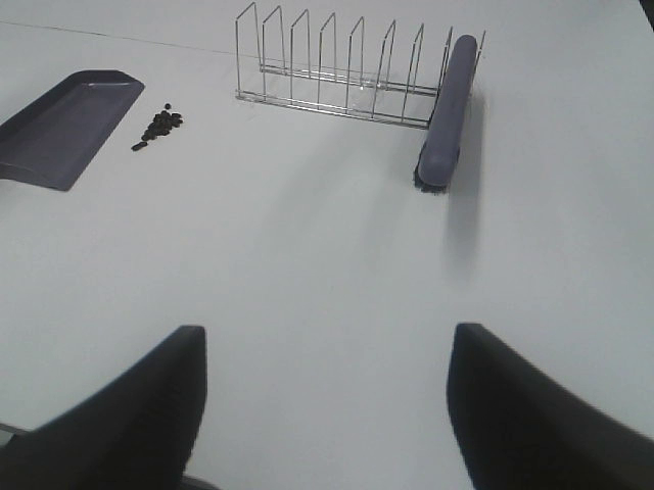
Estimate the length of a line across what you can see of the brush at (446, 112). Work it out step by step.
True size: about 3.2 cm
Edges: (432, 109), (464, 117)
Apparent size = sqrt((464 - 432)^2 + (117 - 109)^2) = 33 px
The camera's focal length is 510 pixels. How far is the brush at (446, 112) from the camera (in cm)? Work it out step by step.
Distance from the camera = focal length * true size / apparent size = 510 * 3.2 / 33 = 49.5 cm
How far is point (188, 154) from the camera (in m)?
0.584
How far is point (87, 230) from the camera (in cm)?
49.4
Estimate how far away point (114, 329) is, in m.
0.416
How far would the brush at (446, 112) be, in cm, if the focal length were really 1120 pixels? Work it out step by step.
Distance from the camera = focal length * true size / apparent size = 1120 * 3.2 / 33 = 108.6 cm
